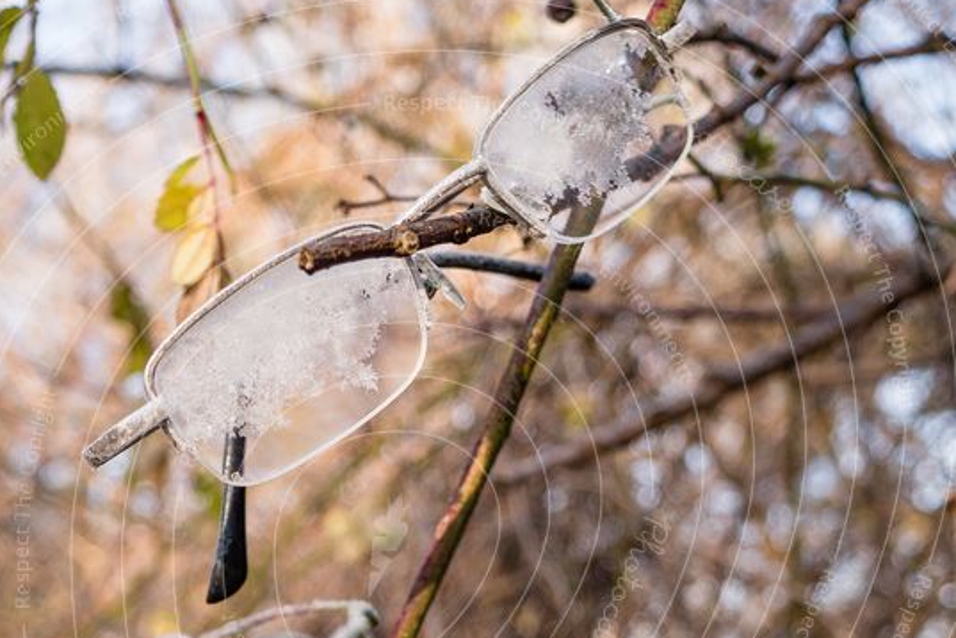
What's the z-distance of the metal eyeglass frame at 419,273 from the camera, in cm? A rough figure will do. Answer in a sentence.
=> The metal eyeglass frame at 419,273 sits 32 cm from the camera.
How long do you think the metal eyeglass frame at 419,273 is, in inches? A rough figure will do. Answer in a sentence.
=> Judging from the image, the metal eyeglass frame at 419,273 is about 5 in long.
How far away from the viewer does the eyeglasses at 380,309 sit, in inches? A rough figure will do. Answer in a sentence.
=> The estimated depth of the eyeglasses at 380,309 from the camera is 13 in.
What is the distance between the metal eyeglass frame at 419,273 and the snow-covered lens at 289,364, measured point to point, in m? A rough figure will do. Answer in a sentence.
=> The direct distance between the metal eyeglass frame at 419,273 and the snow-covered lens at 289,364 works out to 0.03 m.
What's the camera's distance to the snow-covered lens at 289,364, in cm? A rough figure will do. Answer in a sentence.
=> The snow-covered lens at 289,364 sits 32 cm from the camera.
